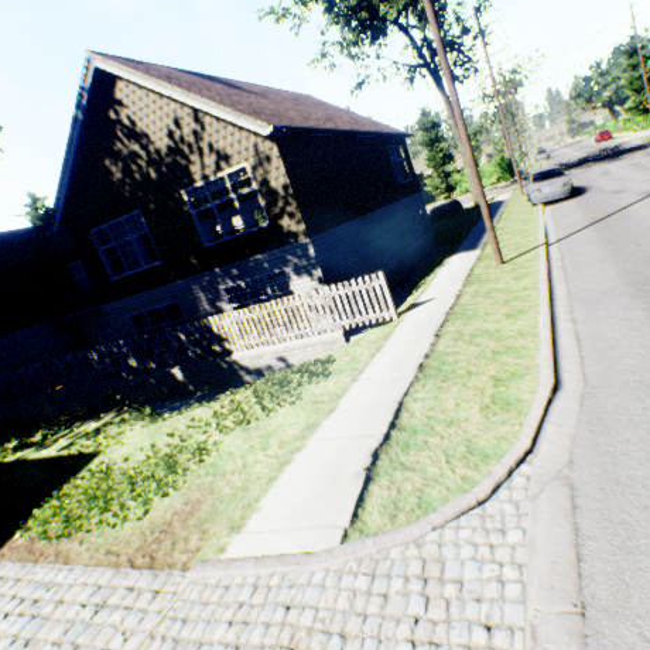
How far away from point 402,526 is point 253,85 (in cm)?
2305

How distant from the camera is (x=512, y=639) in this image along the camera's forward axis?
3043mm

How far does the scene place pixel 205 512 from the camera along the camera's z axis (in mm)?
6070

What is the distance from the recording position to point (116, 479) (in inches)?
317

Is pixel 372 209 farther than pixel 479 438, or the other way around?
pixel 372 209

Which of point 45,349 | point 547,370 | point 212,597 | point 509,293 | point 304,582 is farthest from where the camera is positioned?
point 45,349

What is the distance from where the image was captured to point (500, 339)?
7512mm

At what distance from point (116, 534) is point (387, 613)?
4298mm

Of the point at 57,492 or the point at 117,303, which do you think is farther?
the point at 117,303

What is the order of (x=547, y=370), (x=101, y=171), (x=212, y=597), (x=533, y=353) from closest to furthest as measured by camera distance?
(x=212, y=597)
(x=547, y=370)
(x=533, y=353)
(x=101, y=171)

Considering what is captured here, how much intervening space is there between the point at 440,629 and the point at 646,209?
14.5 metres

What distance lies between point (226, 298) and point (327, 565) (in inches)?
514

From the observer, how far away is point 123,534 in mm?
6318

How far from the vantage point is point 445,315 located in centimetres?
986

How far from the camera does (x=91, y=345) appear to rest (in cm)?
2864

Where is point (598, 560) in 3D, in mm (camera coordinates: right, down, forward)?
(2022, 1720, 3314)

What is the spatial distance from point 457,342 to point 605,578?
5172 mm

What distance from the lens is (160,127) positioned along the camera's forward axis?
15015 mm

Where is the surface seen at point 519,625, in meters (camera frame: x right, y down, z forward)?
(1.32, 2.01, 3.11)

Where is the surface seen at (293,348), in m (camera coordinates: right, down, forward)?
(-0.84, 0.60, 12.76)

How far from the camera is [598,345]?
20.8ft

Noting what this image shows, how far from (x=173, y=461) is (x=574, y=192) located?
22.8m

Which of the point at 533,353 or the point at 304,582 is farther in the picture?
the point at 533,353
